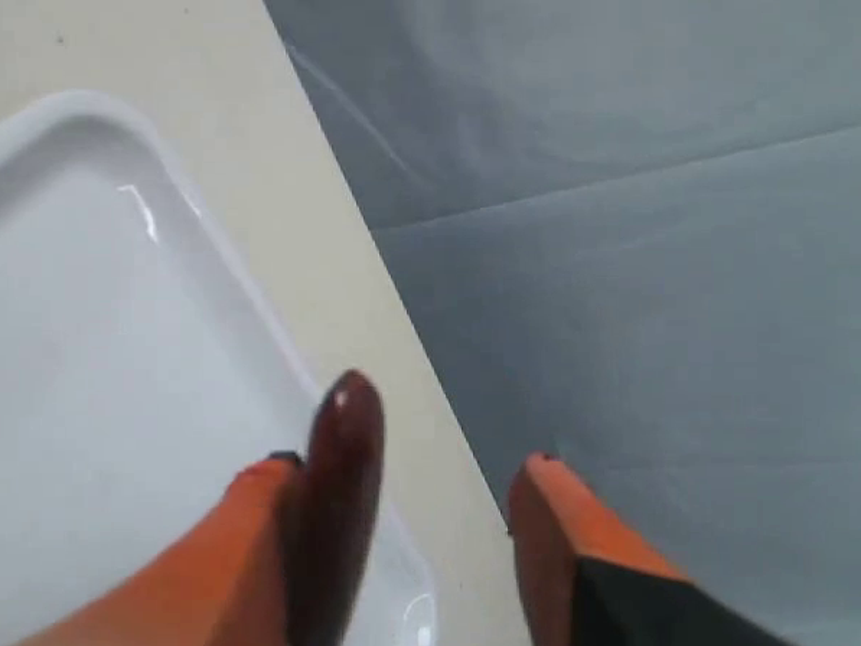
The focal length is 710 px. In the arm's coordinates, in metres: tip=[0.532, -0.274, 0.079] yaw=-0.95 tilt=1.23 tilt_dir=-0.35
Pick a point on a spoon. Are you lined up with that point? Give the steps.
Spoon: pixel (335, 498)
Where the gripper would land if lowered vertically: (35, 494)
Offset right in the image ≈ -0.019 m (measured in the arm's xy plane; from this camera angle, the point appears right of the landing spot)
Offset up in the image ≈ 0.001 m
Image right, in the arm's axes = (cos(yaw), sin(yaw)) = (cos(-0.95), sin(-0.95)) = (0.582, -0.813)
Image up, in the arm's axes = (-sin(yaw), cos(yaw)) = (0.813, 0.582)
Move = offset right × image right + offset up × image up = -0.019 × (0.582, -0.813) + 0.001 × (0.813, 0.582) = (-0.010, 0.016) m
Goal = tip + move = (0.532, -0.274) + (-0.010, 0.016) = (0.522, -0.258) m
Distance to move = √((-0.010)² + 0.016²) = 0.019 m
Lined up (within 0.02 m)? 0.019 < 0.02, so yes
